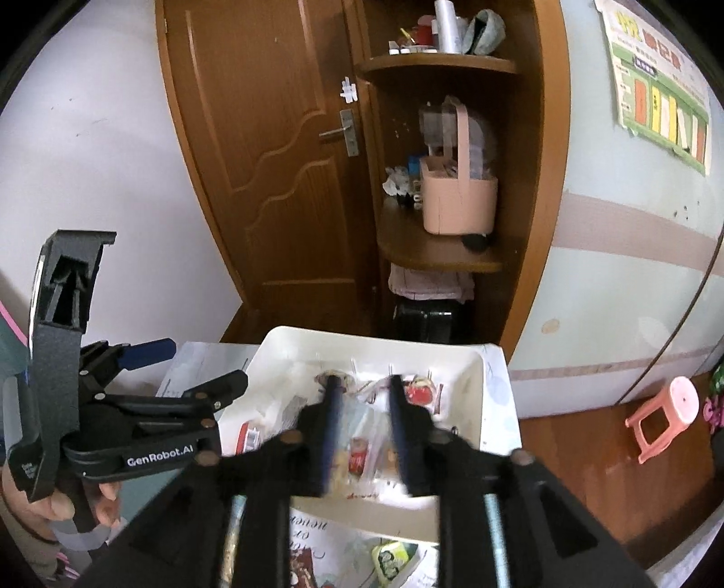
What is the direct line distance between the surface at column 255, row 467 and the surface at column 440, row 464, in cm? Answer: Approx. 5.2 centimeters
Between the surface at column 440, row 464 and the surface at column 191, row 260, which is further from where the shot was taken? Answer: The surface at column 191, row 260
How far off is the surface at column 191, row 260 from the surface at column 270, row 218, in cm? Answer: Approx. 43.8 centimeters
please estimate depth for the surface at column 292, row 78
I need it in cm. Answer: Approx. 72.5 centimeters
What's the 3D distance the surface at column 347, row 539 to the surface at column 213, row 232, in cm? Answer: Approx. 141.5 centimeters
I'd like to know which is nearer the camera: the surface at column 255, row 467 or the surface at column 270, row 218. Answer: The surface at column 255, row 467
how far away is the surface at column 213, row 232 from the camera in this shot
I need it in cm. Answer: Approx. 123.7 centimeters
